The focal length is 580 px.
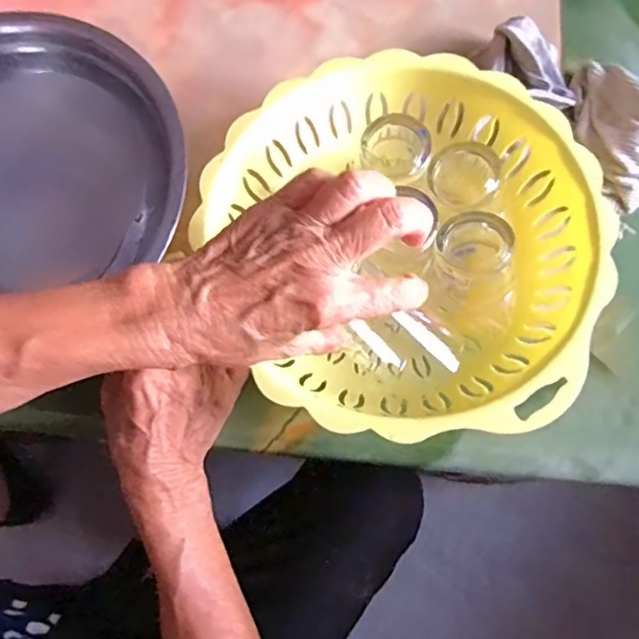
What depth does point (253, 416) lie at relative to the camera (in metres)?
0.393

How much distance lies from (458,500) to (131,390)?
0.611m

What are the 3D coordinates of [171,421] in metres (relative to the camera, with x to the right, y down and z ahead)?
(-0.091, 0.062, 0.351)

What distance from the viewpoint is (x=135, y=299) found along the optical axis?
0.260 meters

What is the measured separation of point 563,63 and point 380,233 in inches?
12.10

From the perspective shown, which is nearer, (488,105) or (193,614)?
(193,614)

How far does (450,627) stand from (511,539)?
0.520ft

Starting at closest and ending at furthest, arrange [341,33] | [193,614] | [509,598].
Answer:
[193,614], [341,33], [509,598]

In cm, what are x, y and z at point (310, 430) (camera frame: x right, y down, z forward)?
(-0.6, 7.5, 39.0)

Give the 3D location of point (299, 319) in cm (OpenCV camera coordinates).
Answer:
(-0.9, 0.0, 26.2)

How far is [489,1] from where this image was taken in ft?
1.573

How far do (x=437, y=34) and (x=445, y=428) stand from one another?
0.335 m

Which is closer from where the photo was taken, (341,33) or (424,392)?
(424,392)

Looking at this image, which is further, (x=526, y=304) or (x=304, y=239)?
(x=526, y=304)

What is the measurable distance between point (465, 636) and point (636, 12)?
30.40 inches

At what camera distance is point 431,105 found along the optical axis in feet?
1.328

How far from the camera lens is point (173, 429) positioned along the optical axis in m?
0.353

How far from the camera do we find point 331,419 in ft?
1.071

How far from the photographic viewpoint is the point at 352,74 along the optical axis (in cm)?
39.5

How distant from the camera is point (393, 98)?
40.6 cm

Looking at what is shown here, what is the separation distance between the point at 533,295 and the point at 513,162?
0.303 ft

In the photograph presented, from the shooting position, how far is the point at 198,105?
463 mm

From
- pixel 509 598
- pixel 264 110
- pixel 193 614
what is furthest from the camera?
pixel 509 598
